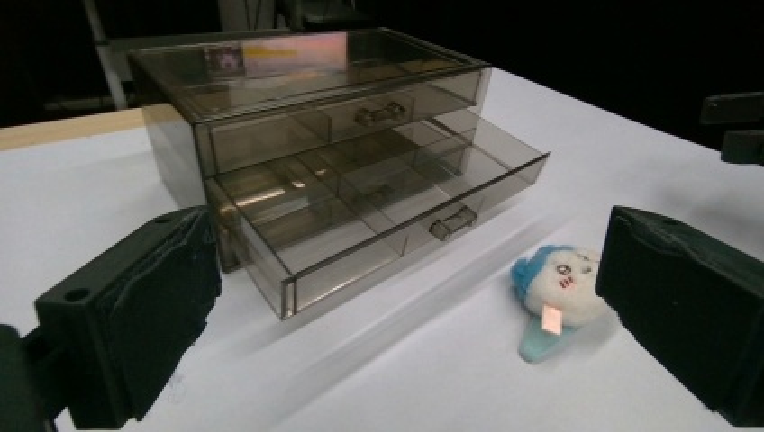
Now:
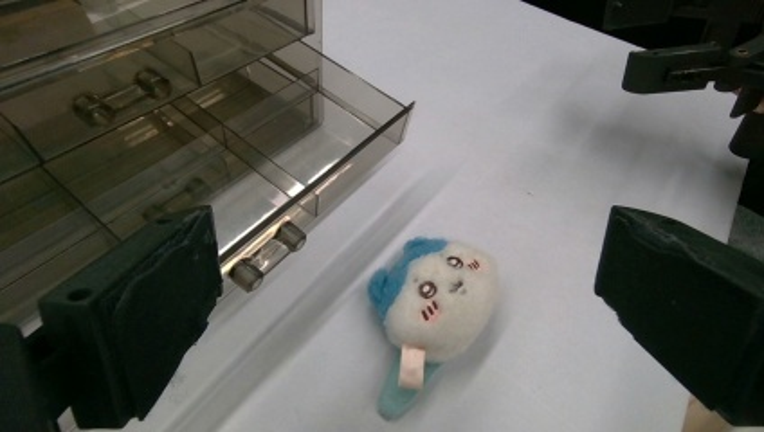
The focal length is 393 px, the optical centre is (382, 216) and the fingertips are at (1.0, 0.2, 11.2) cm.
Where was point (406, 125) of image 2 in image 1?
[541, 169]
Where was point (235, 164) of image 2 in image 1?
[409, 182]
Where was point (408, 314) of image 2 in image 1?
[549, 282]
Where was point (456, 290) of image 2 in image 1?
[587, 273]
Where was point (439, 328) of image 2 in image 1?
[574, 294]
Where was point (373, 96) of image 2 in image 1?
[516, 146]
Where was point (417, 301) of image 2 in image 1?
[555, 275]
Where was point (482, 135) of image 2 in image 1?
[591, 198]
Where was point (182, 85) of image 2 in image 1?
[409, 115]
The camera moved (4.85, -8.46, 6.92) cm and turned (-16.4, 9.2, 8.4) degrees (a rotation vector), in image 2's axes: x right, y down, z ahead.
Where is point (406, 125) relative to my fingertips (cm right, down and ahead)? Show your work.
In image 1: (541, 169)
Lens distortion: small
Without the rotation = (541, 169) rotated by (16.4, -9.2, -8.4) degrees = (464, 33)
Shift in y = 33 - 125 = -92 px
Pixels from centre = 33 - 216 = -183 px
Depth = (focal length · move down - pixels from centre · move ahead) / shift = (393 · (-8.46) - (-183) · 6.92) / (-92) = (-3324.78 - (-1266.36)) / (-92) = -2058.42 / (-92) = 22.4 cm
Right of the camera = (x - centre x) · depth / focal length = (406 - 382) · 22.4 / 393 = 1.4 cm
Down from the camera = (y - centre y) · depth / focal length = (125 - 216) · 22.4 / 393 = -5.2 cm
From the fingertips = (right, down, depth) - fingertips = (1.4, -5.2, 22.4) - (1.0, 0.2, 11.2) = (0.4, -5.4, 11.2) cm
Would closing now pinch that exact spot? no
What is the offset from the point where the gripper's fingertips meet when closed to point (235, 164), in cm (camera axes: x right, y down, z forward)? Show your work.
In image 1: (409, 182)
Lens distortion: small
Without the rotation = (409, 182) rotated by (16.4, -9.2, -8.4) degrees = (331, 63)
Shift in y = 63 - 164 = -101 px
Pixels from centre = 63 - 216 = -153 px
Depth = (focal length · move down - pixels from centre · move ahead) / shift = (393 · (-8.46) - (-153) · 6.92) / (-101) = (-3324.78 - (-1058.76)) / (-101) = -2266.02 / (-101) = 22.4 cm
Right of the camera = (x - centre x) · depth / focal length = (235 - 382) · 22.4 / 393 = -8.4 cm
Down from the camera = (y - centre y) · depth / focal length = (164 - 216) · 22.4 / 393 = -3.0 cm
From the fingertips = (right, down, depth) - fingertips = (-8.4, -3.0, 22.4) - (1.0, 0.2, 11.2) = (-9.4, -3.2, 11.2) cm
Would closing now pinch that exact spot? no
